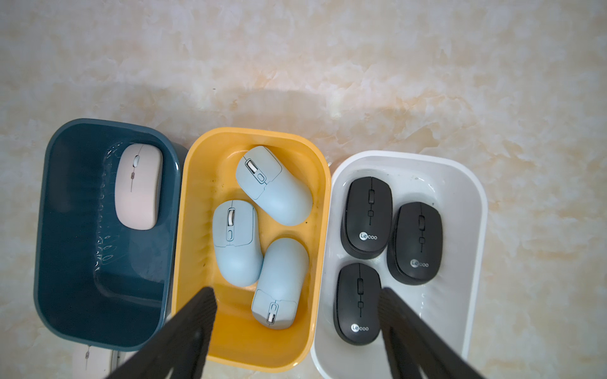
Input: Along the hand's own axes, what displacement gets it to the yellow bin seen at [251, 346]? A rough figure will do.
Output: Left by 0.06 m, down by 0.19 m, forward by 0.08 m.
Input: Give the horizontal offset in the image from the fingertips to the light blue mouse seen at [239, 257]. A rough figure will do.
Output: Left by 0.07 m.
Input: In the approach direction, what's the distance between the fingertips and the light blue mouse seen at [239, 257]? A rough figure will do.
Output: 0.13 m.
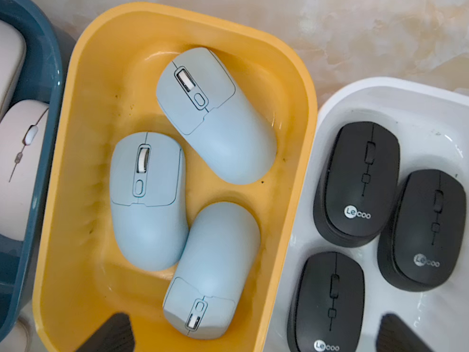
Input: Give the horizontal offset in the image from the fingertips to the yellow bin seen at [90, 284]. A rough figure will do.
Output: Left by 0.14 m.
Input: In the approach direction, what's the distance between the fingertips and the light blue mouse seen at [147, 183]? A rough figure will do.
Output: 0.14 m.
